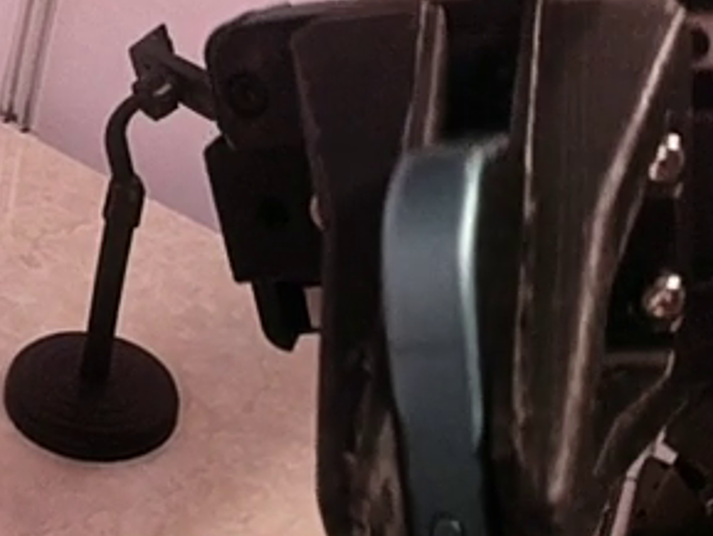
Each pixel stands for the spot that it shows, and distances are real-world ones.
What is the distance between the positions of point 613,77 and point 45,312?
565 mm

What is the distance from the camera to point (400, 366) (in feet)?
0.237

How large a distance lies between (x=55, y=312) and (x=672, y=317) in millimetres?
554

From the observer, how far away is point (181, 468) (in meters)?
0.506

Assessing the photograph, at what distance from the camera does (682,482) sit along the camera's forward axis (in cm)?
52.9

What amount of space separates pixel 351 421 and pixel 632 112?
0.157 feet

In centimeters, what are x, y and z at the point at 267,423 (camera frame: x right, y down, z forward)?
(-6.0, 10.1, 56.7)

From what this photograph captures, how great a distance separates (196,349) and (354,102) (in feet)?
1.734

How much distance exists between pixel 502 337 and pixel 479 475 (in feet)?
0.040

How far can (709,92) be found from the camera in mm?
130

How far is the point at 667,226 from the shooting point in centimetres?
11.6

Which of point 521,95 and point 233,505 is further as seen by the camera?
point 233,505

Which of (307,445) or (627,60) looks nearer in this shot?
(627,60)

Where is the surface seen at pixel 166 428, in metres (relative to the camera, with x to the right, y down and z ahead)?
(-0.118, 0.096, 0.523)

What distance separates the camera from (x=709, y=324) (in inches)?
5.15

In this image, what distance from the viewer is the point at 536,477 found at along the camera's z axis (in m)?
0.068

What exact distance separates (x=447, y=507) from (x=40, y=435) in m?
0.461

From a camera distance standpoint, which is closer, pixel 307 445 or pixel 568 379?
pixel 568 379

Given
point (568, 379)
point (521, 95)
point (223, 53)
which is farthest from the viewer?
point (223, 53)

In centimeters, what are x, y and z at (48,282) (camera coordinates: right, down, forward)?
(-23.3, 0.8, 63.2)

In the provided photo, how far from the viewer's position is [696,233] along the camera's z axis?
131 mm

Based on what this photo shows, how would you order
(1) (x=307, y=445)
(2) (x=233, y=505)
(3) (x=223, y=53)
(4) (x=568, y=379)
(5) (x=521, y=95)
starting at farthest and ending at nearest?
1. (1) (x=307, y=445)
2. (2) (x=233, y=505)
3. (3) (x=223, y=53)
4. (5) (x=521, y=95)
5. (4) (x=568, y=379)

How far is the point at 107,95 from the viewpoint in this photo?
35.21 inches
